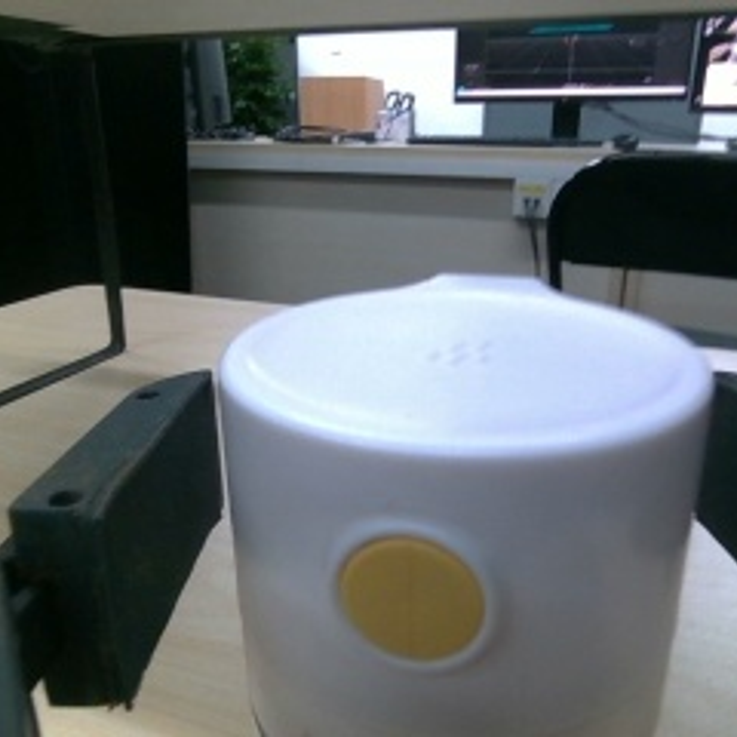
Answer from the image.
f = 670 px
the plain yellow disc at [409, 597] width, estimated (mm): 14
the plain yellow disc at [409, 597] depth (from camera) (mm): 63
